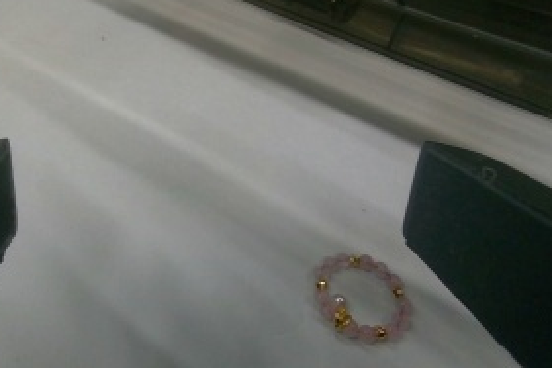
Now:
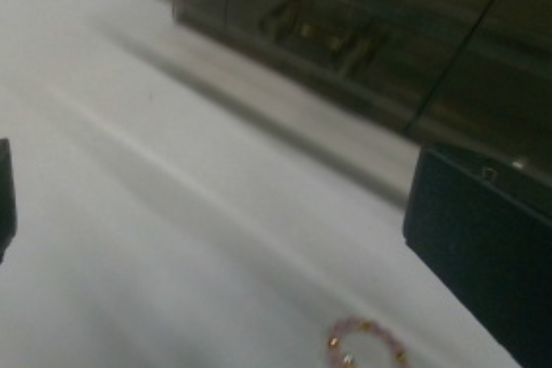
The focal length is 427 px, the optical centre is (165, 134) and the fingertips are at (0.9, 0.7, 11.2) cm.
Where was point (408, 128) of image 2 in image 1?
[388, 46]
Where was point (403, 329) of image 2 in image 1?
[399, 260]
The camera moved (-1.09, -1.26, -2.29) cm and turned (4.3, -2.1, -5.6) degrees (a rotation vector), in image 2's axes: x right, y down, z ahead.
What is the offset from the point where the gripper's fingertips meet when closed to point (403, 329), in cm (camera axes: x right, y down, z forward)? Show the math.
In image 1: (399, 260)
Lens distortion: small
Without the rotation = (399, 260) rotated by (-4.3, 2.1, 5.6) degrees = (411, 323)
Disparity in x = 411 - 403 = 8 px, too small to triangulate
Estimated depth ≈ 15.3 cm
Right of the camera = (x - centre x) * depth / focal length = (403 - 165) * 15.3 / 427 = 8.5 cm
Down from the camera = (y - centre y) * depth / focal length = (329 - 134) * 15.3 / 427 = 7.0 cm
Offset = (right, down, depth) - fingertips = (8.5, 7.0, 15.3) - (0.9, 0.7, 11.2) = (7.6, 6.3, 4.1) cm
Would the fingertips close on that exact spot? no
